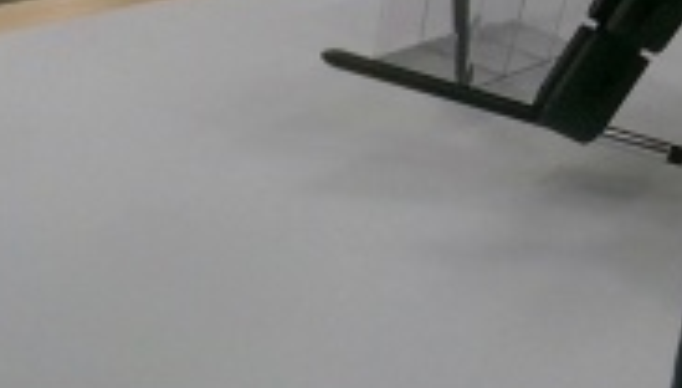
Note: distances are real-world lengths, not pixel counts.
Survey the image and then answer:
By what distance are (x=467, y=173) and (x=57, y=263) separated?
18.0 cm

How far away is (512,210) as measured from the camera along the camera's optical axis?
0.34 metres

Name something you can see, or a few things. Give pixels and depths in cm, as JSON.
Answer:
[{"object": "pen", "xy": [430, 80], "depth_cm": 36.1}]

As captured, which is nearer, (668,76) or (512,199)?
(512,199)

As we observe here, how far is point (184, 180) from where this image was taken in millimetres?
325

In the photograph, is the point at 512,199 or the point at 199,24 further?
the point at 199,24

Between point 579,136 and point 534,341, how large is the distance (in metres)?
0.10

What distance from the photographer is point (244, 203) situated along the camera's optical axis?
1.045ft

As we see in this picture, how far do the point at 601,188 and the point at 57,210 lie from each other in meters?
0.23

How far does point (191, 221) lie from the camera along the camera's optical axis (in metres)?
0.30

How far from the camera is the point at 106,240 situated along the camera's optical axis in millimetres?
283

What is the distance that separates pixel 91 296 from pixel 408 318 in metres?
0.10

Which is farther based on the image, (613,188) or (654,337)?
(613,188)

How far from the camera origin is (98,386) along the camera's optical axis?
0.22 metres

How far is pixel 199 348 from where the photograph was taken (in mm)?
243

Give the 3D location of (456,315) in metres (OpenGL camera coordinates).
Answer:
(0.037, -0.040, -0.276)

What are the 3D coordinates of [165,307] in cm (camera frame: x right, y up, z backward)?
(-5.7, -3.7, -25.8)

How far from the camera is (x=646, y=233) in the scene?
338 mm
